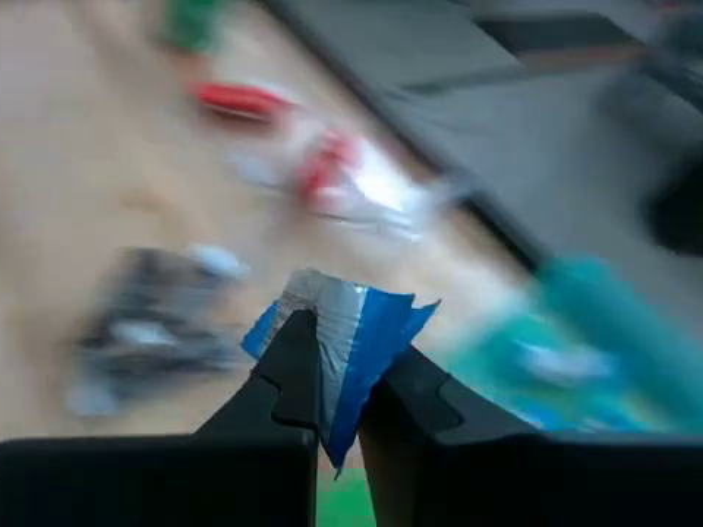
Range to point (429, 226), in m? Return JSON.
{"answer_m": 0.41}

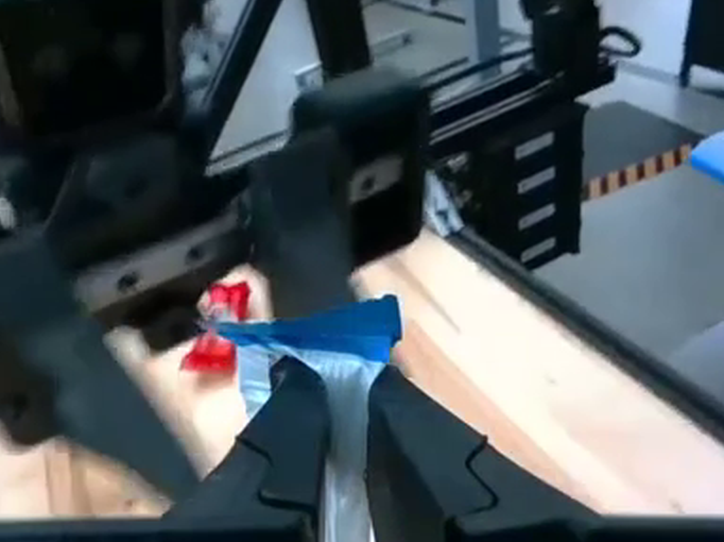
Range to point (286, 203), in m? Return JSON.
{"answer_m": 0.15}

